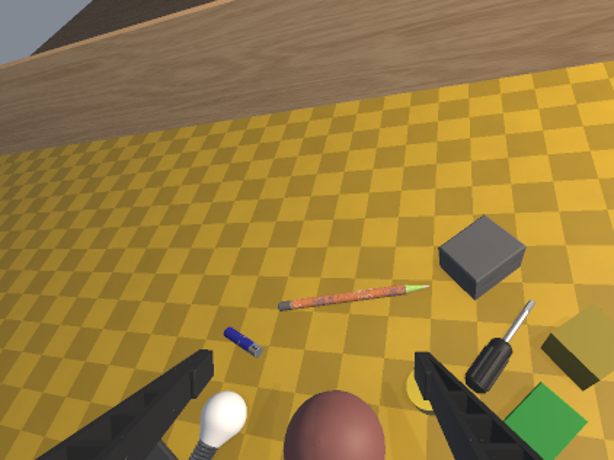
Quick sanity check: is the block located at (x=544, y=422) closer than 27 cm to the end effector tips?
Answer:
Yep.
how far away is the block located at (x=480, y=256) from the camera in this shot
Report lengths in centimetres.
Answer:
26.1 cm.
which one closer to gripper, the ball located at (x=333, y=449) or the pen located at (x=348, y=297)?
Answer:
The ball.
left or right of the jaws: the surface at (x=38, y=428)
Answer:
Left.
